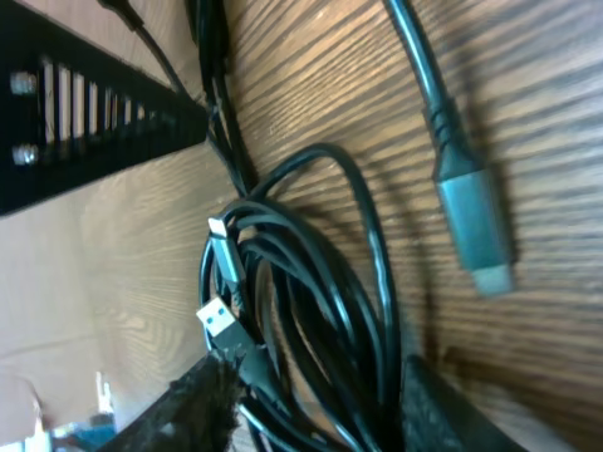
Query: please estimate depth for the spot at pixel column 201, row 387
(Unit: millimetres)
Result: Around 75 millimetres.
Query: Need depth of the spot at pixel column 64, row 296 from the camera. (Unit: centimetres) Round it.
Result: Around 74 centimetres.
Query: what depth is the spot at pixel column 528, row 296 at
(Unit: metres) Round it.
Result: Around 0.08 metres.
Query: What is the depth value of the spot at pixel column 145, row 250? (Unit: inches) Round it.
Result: Around 14 inches.
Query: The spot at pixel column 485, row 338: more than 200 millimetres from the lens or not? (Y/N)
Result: N.
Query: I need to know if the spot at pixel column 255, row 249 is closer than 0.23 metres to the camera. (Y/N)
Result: Y.
